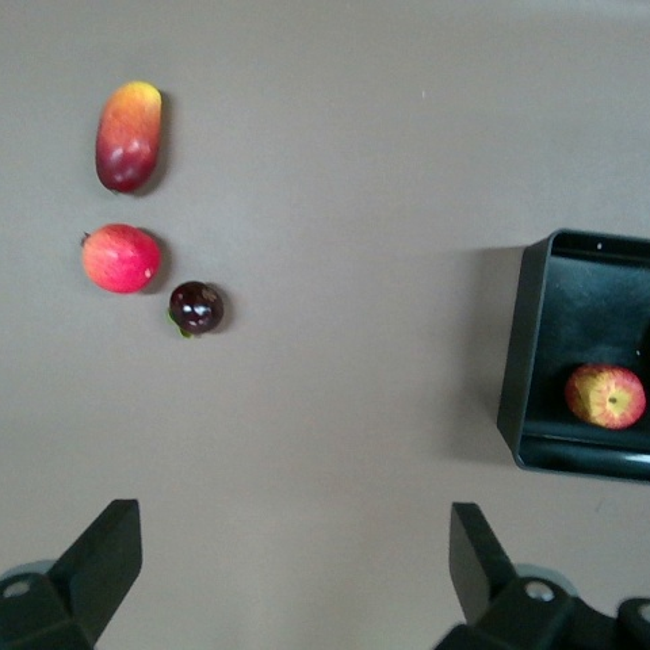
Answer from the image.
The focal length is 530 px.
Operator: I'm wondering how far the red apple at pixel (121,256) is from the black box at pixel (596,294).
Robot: Roughly 534 mm.
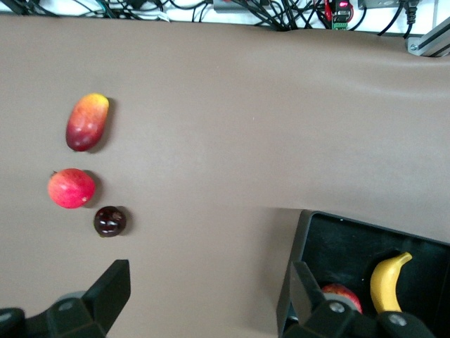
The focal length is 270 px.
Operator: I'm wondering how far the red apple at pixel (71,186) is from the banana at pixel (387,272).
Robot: Roughly 608 mm.
